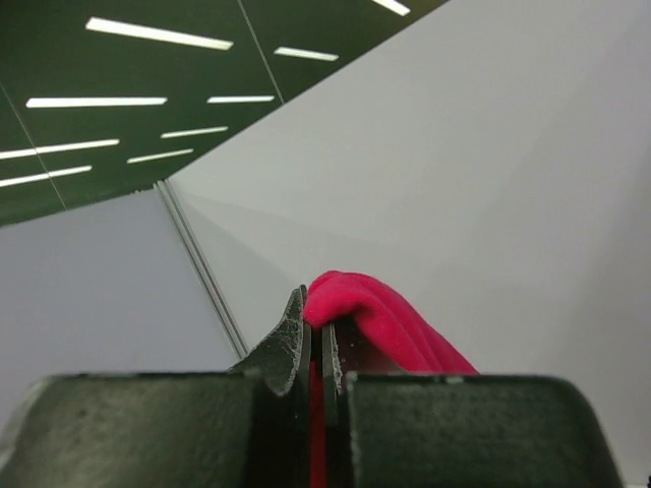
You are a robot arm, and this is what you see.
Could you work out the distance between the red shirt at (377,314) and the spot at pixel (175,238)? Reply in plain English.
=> The vector from the red shirt at (377,314) to the spot at pixel (175,238) has a length of 107.4 centimetres.
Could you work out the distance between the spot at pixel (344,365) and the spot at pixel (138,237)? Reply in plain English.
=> The vector from the spot at pixel (344,365) to the spot at pixel (138,237) has a length of 105.2 centimetres.
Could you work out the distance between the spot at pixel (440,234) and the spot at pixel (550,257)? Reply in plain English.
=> The vector from the spot at pixel (440,234) to the spot at pixel (550,257) has a length of 19.1 centimetres.
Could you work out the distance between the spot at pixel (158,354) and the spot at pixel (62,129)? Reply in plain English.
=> The vector from the spot at pixel (158,354) to the spot at pixel (62,129) has a length of 283.4 centimetres.
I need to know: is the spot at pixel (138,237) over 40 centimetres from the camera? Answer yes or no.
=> yes
